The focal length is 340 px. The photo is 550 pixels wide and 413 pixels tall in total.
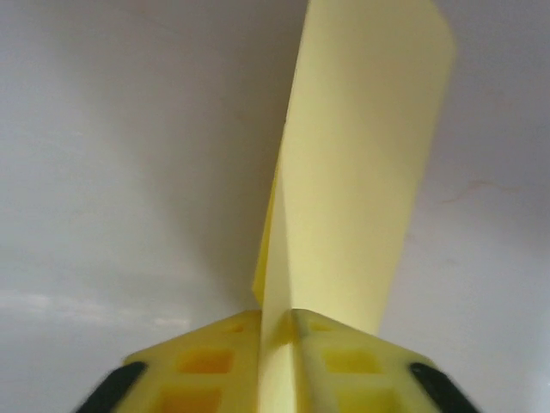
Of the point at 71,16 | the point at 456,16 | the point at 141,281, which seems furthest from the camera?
the point at 456,16

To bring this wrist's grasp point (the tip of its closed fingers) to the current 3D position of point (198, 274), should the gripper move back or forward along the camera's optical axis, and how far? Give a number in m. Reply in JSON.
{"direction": "forward", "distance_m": 0.035}

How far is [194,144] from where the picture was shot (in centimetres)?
12.0

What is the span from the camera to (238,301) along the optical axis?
0.136 metres

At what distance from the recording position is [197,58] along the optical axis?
0.115 meters

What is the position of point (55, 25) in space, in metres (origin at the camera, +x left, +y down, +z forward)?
(0.065, -0.054, 0.100)

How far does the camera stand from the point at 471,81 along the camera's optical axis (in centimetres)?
15.5

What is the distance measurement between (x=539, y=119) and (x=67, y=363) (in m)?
0.240

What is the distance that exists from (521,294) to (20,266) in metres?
0.244

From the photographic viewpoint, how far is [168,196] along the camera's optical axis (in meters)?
0.120

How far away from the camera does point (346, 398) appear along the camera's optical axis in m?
0.059

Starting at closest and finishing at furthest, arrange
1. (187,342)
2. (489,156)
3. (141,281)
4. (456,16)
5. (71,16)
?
1. (187,342)
2. (71,16)
3. (141,281)
4. (456,16)
5. (489,156)

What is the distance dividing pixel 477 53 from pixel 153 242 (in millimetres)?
163

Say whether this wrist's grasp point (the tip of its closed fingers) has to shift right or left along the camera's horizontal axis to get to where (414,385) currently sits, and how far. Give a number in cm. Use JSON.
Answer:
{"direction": "right", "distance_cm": 2.3}

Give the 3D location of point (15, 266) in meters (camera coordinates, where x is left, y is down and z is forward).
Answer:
(0.083, 0.019, 0.108)

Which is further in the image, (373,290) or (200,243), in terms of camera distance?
(373,290)

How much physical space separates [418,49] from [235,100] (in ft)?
0.276

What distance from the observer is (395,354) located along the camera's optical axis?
2.64 inches

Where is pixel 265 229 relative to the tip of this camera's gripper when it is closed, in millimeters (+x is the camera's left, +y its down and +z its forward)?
(5, -25, 40)

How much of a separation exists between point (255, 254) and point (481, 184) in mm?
120

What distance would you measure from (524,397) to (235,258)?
8.55 inches

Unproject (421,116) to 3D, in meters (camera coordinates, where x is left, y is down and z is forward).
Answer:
(-0.066, -0.040, 0.149)

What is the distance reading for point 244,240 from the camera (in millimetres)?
132

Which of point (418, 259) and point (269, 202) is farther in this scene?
point (418, 259)

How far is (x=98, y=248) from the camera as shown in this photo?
115 mm

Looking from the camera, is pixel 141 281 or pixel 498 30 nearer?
pixel 141 281

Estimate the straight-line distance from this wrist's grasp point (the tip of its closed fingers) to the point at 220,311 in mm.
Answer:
47
